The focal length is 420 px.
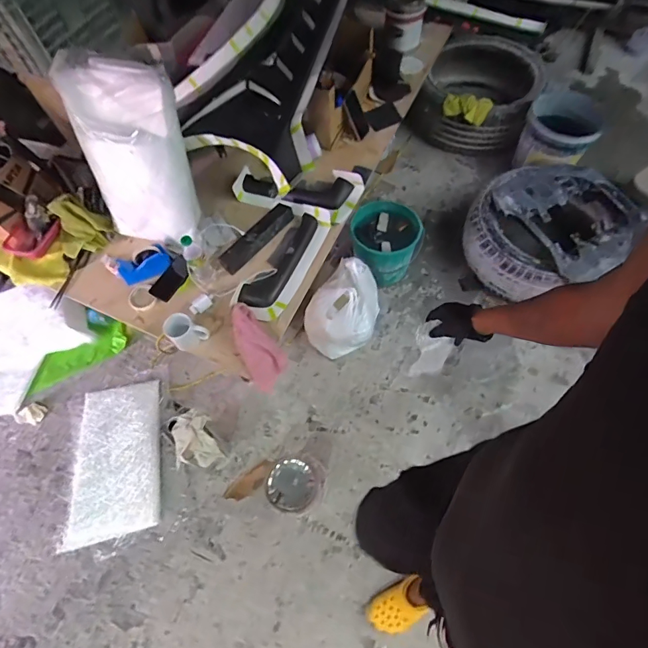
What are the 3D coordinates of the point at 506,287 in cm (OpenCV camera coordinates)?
(72.9, -14.7, 168.5)

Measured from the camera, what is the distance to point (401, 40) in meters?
2.07

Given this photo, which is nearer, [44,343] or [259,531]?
[259,531]

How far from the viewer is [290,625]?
4.149 feet

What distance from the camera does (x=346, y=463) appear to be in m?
1.44

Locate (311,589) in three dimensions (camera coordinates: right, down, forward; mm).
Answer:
(-40, 825, 1312)

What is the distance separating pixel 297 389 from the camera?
5.229ft

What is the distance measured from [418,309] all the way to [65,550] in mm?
1525

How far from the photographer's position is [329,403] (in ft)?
5.19

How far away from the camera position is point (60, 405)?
158.9 centimetres

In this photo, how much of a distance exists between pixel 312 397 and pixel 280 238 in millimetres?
599

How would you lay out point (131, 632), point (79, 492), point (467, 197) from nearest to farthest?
point (131, 632)
point (79, 492)
point (467, 197)

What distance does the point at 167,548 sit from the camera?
135.7cm

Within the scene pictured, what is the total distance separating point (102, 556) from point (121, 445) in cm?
34.5

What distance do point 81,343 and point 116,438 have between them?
43.4cm

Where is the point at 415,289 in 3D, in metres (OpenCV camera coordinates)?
(0.392, -0.149, 1.804)

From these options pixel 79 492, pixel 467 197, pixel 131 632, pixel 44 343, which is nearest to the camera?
pixel 131 632

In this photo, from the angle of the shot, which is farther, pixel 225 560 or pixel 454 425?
pixel 454 425

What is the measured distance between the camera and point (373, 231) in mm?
1678

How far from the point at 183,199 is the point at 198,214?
0.306ft

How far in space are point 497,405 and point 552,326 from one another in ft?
3.67

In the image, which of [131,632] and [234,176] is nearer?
[131,632]

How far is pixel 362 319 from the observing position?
57.54 inches
